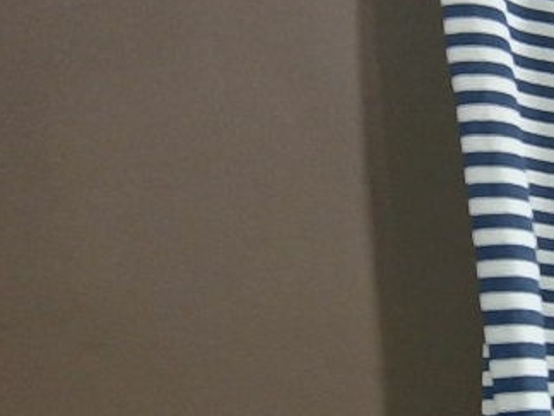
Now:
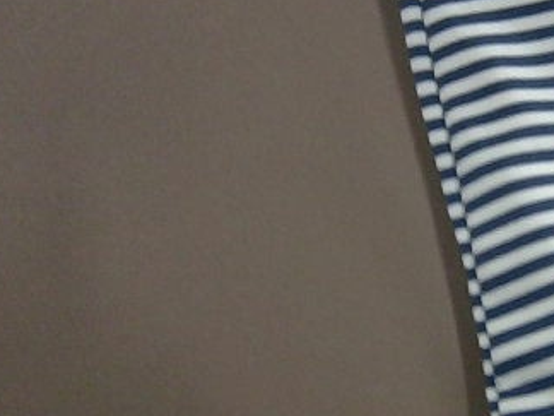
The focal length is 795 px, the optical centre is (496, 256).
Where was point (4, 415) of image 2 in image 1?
out of view
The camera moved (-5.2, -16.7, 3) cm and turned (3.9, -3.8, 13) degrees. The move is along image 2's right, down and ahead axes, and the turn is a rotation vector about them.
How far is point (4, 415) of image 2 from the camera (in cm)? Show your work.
In image 1: out of view, so can't triangulate
Depth ~ 18.4 cm
